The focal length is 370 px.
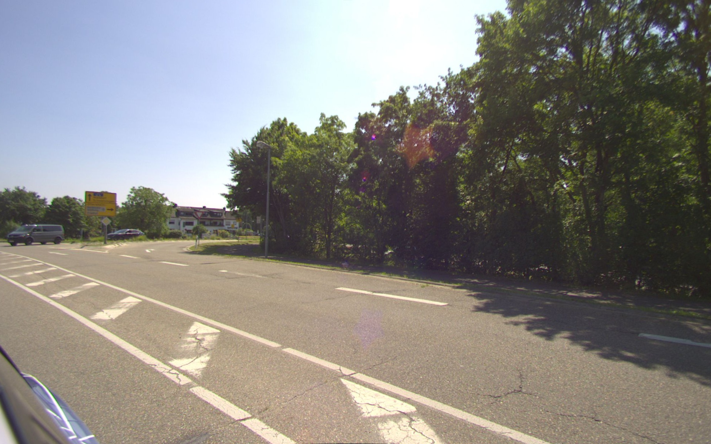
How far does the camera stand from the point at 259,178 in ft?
98.3

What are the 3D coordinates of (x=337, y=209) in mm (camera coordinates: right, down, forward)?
(-873, -764, 25442)

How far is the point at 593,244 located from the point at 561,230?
103 cm

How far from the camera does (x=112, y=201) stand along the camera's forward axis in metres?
32.2

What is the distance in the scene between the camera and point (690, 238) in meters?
12.5

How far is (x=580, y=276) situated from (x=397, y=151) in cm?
1080

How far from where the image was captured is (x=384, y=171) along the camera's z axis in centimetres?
1717

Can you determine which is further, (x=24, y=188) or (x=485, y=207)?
(x=24, y=188)

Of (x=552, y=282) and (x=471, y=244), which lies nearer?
(x=552, y=282)

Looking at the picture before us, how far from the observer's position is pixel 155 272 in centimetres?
1295

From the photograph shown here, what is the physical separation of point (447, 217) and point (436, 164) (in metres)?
2.43

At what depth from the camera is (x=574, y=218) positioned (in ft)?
40.1

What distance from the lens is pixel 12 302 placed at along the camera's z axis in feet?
25.4

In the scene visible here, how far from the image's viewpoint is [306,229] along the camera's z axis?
29.4 meters

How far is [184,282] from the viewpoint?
33.6ft

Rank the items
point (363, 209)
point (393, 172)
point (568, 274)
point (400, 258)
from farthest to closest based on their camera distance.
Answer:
1. point (363, 209)
2. point (400, 258)
3. point (393, 172)
4. point (568, 274)

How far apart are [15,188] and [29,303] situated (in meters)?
94.8

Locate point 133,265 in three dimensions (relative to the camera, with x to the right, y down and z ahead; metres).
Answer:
(-9.11, 1.85, 15.55)

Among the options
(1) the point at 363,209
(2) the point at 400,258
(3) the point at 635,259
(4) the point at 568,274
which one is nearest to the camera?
(3) the point at 635,259

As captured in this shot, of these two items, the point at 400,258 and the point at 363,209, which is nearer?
the point at 400,258

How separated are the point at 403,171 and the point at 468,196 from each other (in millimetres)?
3075

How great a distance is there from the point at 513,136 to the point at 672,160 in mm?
5302

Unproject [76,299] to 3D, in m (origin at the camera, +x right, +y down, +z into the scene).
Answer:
(-5.83, 1.62, 7.88)
